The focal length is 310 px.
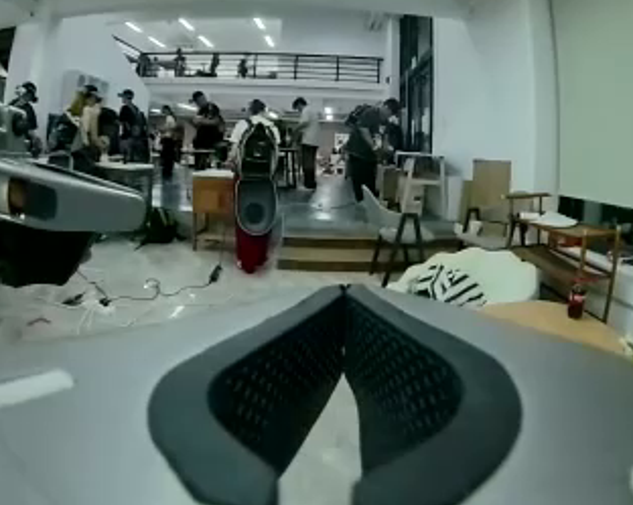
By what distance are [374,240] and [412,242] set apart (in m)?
0.78

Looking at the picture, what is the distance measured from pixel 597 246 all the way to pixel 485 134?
147.6 centimetres

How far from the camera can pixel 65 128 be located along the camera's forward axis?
7.911 feet

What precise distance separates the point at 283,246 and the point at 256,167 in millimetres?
944

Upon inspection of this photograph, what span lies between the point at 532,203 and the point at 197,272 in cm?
262.9

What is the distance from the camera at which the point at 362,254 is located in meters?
2.87

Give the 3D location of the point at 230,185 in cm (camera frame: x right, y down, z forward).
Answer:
(-81.0, -58.7, 281.0)

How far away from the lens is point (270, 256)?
3029 mm

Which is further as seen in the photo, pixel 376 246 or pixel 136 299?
pixel 376 246

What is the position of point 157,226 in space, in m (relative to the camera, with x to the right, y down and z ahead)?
(-1.629, -0.187, 3.080)

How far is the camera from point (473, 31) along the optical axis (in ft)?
7.95

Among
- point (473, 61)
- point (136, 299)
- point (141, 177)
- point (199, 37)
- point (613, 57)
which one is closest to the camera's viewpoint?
point (613, 57)

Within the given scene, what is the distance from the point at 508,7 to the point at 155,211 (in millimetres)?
3949

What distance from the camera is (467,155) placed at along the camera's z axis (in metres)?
3.04

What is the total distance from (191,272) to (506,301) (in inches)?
89.23

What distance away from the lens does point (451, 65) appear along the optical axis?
10.310 ft

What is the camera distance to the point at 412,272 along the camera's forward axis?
6.641 ft

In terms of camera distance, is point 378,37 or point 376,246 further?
point 378,37

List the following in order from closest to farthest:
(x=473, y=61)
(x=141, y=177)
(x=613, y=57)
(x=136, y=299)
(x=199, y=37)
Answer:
(x=613, y=57) < (x=136, y=299) < (x=473, y=61) < (x=141, y=177) < (x=199, y=37)

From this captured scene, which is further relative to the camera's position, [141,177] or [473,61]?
[141,177]

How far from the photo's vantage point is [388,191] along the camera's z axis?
4.03 m

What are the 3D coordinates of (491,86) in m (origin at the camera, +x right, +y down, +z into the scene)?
(1.681, -1.457, 2.317)

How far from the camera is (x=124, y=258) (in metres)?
2.71
